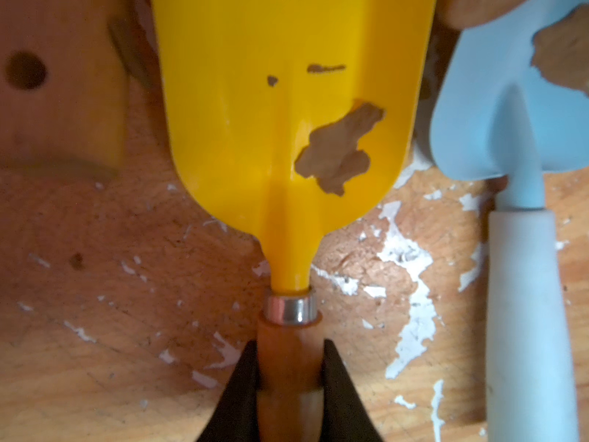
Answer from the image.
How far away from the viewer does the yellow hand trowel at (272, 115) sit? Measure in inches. Roughly 2.8 in.
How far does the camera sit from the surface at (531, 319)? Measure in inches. Roughly 3.5 in.
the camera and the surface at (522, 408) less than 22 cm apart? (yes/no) Yes.
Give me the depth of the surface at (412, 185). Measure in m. Roughly 0.093 m.
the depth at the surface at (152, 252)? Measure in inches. Roughly 3.3 in.
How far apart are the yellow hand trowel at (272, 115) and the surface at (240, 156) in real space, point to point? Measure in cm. Roughly 1.5 cm.
